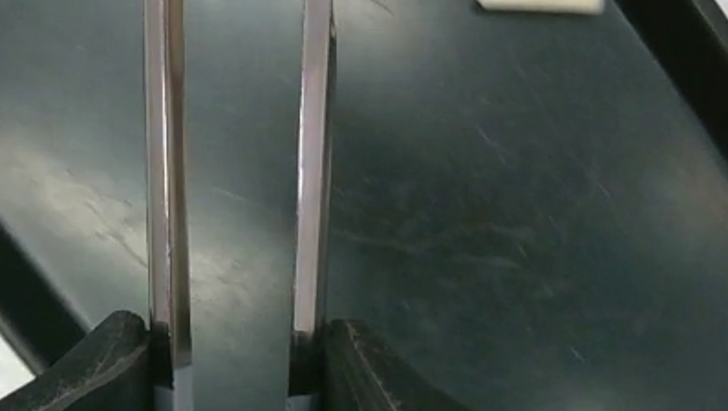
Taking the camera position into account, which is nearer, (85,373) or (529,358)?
(85,373)

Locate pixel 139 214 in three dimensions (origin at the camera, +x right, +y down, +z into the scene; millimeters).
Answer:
(-79, 3, 272)

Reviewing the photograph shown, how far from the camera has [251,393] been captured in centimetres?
28.6

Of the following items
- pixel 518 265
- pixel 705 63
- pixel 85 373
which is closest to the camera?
pixel 85 373

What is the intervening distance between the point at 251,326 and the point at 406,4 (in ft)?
0.402

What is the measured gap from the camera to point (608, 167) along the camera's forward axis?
279 millimetres

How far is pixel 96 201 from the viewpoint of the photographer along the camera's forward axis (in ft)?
0.892

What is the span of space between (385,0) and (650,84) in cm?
9.1

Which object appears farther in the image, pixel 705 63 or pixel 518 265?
pixel 518 265

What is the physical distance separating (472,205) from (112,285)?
5.12 inches

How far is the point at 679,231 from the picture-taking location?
28.4 centimetres

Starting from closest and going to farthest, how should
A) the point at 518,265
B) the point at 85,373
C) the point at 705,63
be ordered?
the point at 85,373 < the point at 705,63 < the point at 518,265

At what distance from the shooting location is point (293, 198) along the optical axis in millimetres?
276

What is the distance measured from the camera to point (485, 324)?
28.6 cm

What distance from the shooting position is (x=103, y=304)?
0.278 m

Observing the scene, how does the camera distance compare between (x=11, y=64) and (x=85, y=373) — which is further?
(x=11, y=64)

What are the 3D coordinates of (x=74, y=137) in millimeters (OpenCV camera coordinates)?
(-101, -24, 268)

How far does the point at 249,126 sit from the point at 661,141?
0.448 ft

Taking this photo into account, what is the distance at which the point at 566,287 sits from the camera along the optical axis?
285 millimetres

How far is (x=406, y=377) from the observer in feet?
0.354

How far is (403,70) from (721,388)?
158 mm

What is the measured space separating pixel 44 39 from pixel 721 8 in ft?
0.730

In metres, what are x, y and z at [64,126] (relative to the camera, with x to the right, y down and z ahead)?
(-0.104, -0.028, 0.267)
